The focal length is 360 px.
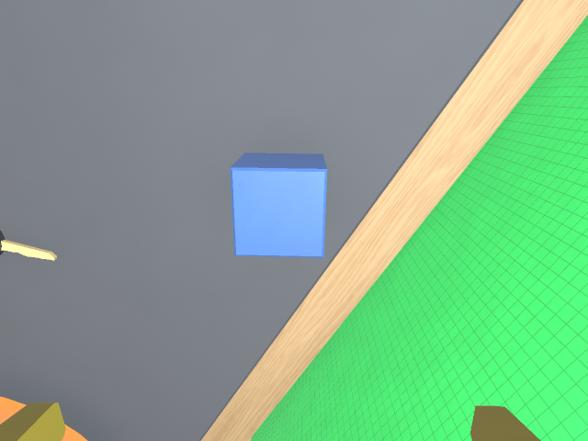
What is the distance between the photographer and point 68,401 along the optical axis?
0.831ft

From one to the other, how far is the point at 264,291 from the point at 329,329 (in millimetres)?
839

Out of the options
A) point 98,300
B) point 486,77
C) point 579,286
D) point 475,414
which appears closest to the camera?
point 475,414

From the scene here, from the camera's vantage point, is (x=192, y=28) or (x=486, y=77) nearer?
(x=192, y=28)

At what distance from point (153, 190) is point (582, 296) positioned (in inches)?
19.65

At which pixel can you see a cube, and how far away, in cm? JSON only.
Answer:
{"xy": [278, 205], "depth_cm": 15.8}

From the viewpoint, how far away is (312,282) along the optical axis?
0.217m

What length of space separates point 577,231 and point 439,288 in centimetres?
25.6

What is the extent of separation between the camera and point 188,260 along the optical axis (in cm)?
21.4

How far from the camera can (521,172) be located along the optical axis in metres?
0.663

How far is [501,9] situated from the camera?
6.57 inches

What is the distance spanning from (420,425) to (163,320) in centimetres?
49.8

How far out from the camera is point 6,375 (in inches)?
9.73

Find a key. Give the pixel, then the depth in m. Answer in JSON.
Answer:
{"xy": [25, 249], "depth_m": 0.212}

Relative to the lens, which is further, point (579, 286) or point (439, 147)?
point (439, 147)

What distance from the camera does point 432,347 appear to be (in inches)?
24.65

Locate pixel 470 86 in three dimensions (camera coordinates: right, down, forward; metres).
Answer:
(0.384, -0.290, 0.791)

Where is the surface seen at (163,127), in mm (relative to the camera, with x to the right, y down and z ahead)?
(-68, -48, 189)

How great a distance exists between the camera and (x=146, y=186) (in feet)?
0.655
